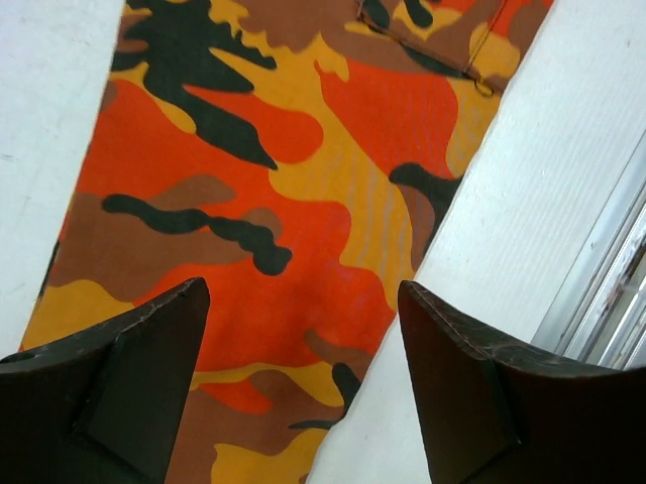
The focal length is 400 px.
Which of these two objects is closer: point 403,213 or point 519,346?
point 519,346

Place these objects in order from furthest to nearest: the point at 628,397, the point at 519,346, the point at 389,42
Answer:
the point at 389,42, the point at 519,346, the point at 628,397

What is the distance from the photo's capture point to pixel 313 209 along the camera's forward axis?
0.237 metres

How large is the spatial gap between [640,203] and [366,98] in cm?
18.8

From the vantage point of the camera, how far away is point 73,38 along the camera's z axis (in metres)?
0.227

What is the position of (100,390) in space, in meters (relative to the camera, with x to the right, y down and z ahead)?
(-0.044, 0.029, 0.079)

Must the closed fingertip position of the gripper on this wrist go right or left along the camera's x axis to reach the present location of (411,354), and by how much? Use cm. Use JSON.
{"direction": "right", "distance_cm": 3.7}

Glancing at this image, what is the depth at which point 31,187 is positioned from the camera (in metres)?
0.234

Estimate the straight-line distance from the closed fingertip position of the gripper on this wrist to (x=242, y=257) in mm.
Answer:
99

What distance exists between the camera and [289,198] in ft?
0.776

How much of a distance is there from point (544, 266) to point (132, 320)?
24.4 centimetres

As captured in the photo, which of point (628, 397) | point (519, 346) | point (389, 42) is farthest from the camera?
point (389, 42)

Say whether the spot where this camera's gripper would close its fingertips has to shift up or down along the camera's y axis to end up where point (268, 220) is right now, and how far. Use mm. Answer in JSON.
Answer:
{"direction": "up", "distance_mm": 32}

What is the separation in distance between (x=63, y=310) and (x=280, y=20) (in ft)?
0.707

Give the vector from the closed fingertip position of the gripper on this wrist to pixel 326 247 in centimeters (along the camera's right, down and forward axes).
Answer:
(1.2, -1.6, 9.0)

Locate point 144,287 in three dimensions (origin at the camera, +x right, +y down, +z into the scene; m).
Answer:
(-0.104, 0.026, 0.240)

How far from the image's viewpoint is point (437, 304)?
0.116 metres

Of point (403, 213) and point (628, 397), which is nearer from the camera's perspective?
point (628, 397)

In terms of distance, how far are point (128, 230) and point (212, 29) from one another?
127mm

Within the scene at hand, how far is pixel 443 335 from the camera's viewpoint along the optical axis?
0.097m

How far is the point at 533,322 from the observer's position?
0.255m

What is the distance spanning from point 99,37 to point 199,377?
209mm

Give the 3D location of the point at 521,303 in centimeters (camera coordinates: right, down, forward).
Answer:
(13.2, 3.7, 25.3)

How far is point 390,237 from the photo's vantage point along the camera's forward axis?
241mm

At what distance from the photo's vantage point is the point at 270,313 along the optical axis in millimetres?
243

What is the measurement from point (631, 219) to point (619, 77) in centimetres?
8.9
